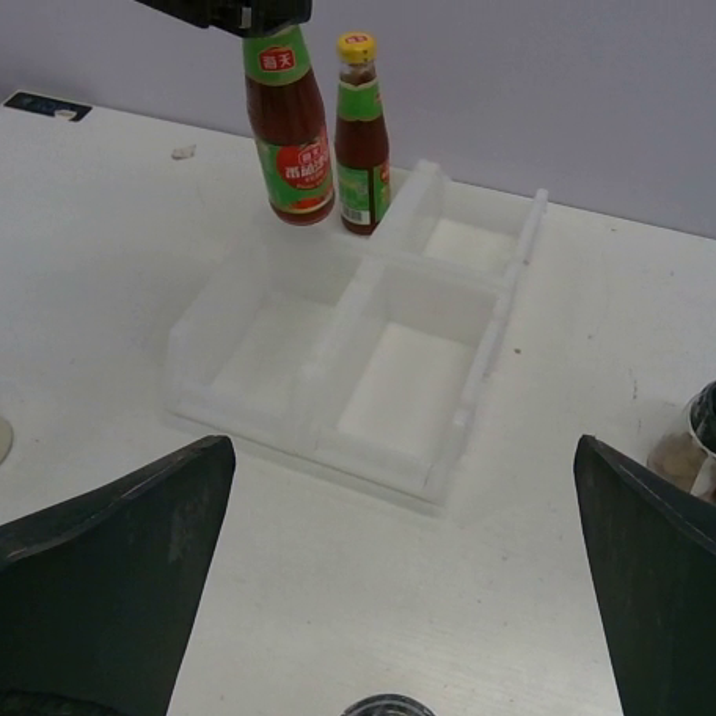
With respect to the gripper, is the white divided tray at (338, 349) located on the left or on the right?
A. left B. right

A

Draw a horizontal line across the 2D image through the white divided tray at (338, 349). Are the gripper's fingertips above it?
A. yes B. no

B

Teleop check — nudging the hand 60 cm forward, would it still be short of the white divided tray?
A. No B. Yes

A

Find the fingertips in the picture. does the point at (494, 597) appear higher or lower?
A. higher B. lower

B

